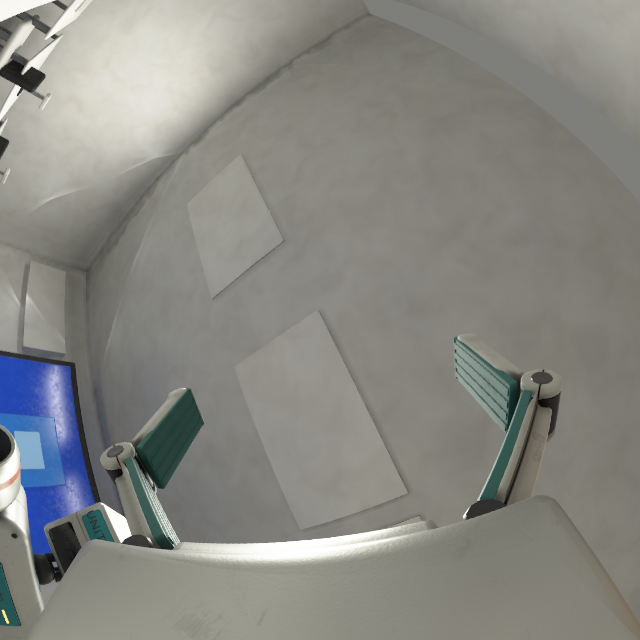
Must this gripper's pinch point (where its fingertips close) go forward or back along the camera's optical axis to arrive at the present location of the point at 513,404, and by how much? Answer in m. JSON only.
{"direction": "back", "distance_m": 0.062}

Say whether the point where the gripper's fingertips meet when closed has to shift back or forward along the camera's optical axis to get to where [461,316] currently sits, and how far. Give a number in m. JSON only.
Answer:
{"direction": "forward", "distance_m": 1.987}

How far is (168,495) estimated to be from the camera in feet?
10.284

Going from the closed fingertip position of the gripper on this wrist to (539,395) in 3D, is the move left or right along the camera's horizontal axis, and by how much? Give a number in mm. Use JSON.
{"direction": "right", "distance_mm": 76}

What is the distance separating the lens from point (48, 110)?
259.7cm

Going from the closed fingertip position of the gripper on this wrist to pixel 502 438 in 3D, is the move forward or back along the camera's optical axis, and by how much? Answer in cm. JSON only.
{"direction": "forward", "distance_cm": 168.7}

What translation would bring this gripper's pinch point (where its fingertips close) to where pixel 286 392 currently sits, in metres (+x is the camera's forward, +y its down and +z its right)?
(2.489, 0.570, -0.280)

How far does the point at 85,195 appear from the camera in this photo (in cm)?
404.1

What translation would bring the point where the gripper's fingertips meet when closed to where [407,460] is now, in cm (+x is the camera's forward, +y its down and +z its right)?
(195.4, 97.0, 62.4)

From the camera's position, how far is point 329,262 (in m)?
2.736

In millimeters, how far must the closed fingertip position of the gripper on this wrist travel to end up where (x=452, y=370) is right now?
2175

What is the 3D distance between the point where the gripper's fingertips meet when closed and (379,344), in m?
2.278

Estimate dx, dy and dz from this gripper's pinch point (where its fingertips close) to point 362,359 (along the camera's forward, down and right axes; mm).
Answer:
(2268, 264, 320)

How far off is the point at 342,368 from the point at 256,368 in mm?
829

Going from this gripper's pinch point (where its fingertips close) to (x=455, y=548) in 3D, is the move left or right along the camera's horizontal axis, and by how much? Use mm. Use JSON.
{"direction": "right", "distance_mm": 19}

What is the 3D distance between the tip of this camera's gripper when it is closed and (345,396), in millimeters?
2322

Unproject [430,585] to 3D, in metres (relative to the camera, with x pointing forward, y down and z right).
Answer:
(0.033, 0.037, 0.015)

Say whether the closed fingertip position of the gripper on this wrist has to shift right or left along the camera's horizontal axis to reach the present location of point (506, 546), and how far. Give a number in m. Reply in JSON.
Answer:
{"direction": "right", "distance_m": 0.027}

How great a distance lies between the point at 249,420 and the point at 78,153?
14.659 ft

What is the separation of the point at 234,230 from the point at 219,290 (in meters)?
0.675
